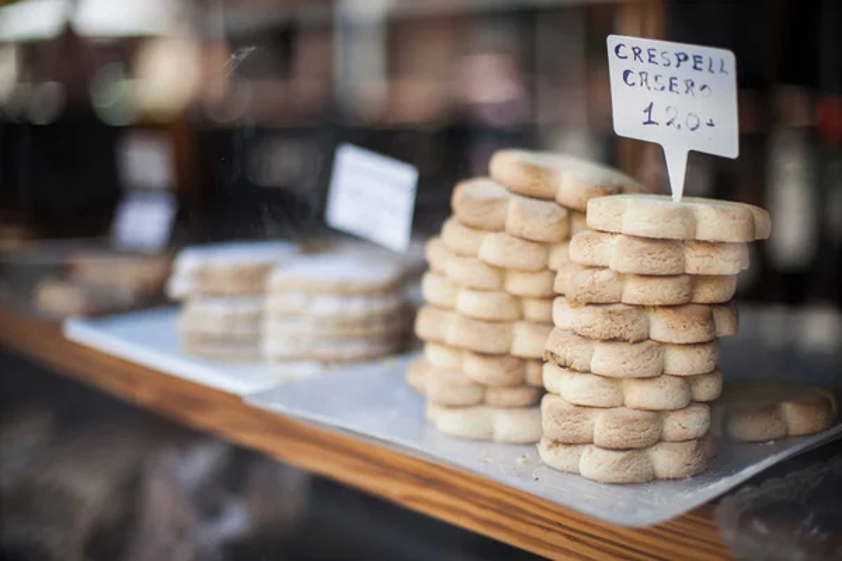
| the white sign card at (674,98) est. width | 6.1 cm |
| the stack of cookie at (500,293) actual length | 15.6 cm |
| real length of the cookie at (642,288) | 8.5 cm |
| the white sign card at (674,98) real-world length | 8.6 cm |
| the white sign card at (674,98) camera depth | 68.3 cm |
